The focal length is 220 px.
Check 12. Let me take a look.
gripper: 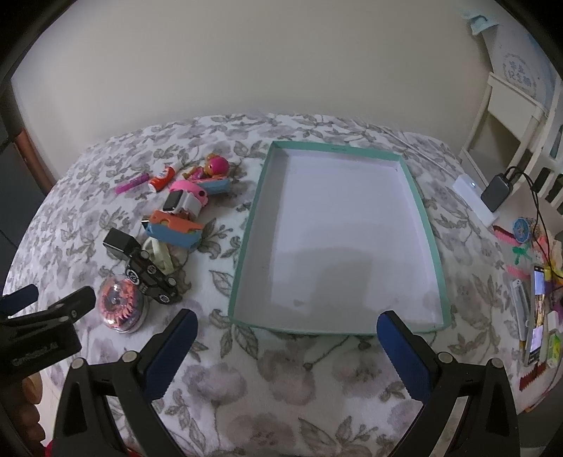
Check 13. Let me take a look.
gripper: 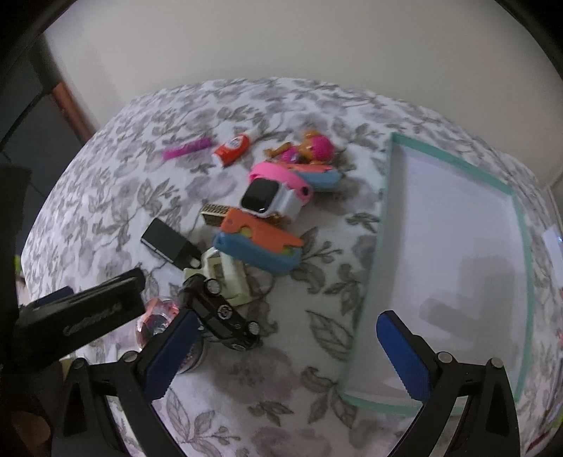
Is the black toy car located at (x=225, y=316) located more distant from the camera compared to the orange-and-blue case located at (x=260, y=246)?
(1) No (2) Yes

(1) No

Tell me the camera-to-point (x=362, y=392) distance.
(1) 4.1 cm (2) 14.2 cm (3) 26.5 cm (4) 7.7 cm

(2) 14.2 cm

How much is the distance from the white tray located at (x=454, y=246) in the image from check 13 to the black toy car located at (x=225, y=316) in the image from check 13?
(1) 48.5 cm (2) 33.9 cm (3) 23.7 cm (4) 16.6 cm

(3) 23.7 cm

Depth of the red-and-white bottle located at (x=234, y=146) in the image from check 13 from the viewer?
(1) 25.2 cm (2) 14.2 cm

(1) 25.2 cm

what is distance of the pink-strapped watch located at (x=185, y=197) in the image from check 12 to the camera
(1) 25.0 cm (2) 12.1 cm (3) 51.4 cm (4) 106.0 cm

(1) 25.0 cm

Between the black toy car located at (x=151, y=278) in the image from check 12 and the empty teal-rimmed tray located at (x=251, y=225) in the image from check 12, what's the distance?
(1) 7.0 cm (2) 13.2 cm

(2) 13.2 cm

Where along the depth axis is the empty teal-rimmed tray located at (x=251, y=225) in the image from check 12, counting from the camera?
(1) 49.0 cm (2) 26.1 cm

(2) 26.1 cm

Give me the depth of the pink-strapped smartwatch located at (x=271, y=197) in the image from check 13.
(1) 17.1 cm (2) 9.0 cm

(1) 17.1 cm

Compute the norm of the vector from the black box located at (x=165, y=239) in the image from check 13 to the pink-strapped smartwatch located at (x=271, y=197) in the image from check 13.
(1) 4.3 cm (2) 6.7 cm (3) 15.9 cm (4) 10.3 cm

(4) 10.3 cm

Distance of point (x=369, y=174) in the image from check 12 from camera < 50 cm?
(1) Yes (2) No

(1) Yes

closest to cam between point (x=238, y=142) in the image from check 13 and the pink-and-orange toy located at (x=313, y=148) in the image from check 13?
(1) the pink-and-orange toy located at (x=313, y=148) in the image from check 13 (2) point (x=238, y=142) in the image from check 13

(1) the pink-and-orange toy located at (x=313, y=148) in the image from check 13

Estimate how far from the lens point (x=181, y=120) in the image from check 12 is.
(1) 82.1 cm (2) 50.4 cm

(2) 50.4 cm

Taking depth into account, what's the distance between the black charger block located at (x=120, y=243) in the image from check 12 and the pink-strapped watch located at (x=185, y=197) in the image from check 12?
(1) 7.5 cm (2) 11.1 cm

(2) 11.1 cm

